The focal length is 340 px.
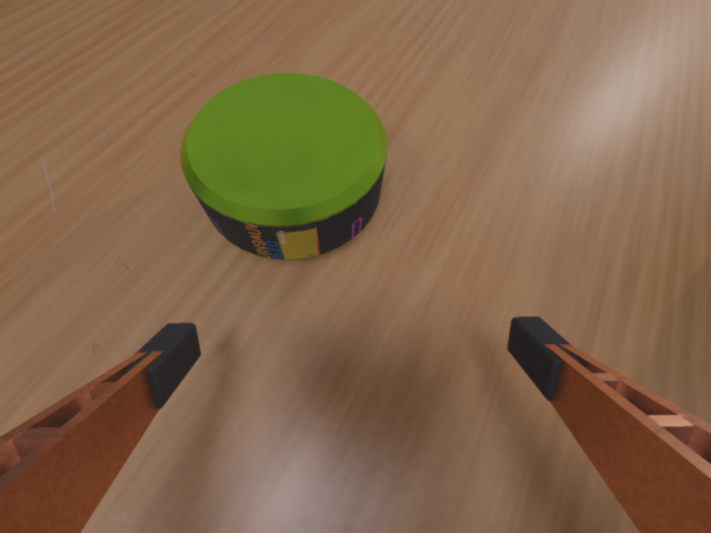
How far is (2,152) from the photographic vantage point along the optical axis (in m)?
0.173

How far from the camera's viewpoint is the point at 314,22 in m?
0.235

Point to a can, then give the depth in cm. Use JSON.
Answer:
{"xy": [286, 164], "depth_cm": 13.0}

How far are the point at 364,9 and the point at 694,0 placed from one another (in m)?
0.262

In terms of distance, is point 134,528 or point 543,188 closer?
point 134,528

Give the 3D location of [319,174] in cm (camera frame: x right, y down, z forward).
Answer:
(-1.4, -3.5, 12.8)

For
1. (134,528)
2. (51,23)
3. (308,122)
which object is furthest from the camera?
(51,23)

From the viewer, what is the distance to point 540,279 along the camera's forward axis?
151mm

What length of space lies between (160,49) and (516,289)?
25.4 cm

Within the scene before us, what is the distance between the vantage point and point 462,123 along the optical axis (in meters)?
0.195

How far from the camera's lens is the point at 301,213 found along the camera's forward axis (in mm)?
122

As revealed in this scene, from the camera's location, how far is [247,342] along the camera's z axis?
0.439ft

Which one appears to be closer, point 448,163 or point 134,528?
point 134,528

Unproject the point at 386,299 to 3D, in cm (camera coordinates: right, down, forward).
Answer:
(1.3, 1.4, 14.4)

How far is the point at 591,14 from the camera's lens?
252 millimetres

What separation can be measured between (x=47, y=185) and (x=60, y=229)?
0.029m

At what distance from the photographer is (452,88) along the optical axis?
0.684 feet

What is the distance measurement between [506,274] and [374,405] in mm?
81
